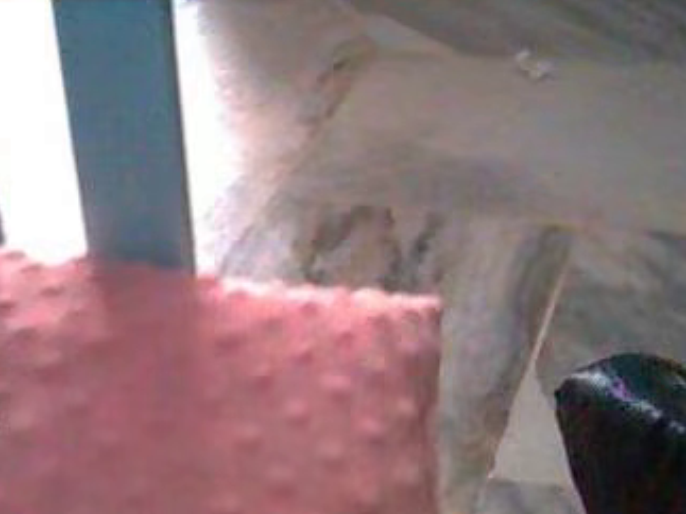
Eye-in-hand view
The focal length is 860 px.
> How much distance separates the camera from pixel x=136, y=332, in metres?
0.292 metres.
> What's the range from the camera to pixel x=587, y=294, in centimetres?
80.7 centimetres.
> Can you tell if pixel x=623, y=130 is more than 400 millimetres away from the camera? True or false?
True
